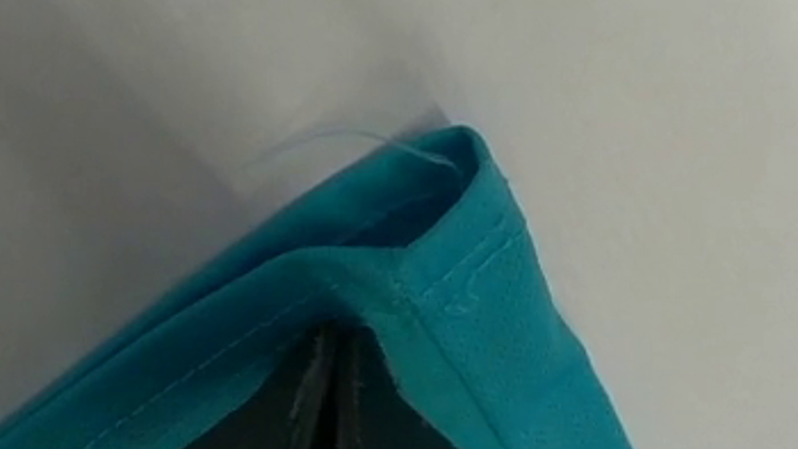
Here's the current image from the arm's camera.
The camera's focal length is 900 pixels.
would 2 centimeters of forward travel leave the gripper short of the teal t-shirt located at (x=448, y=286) no
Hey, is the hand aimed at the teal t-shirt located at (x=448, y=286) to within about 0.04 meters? yes
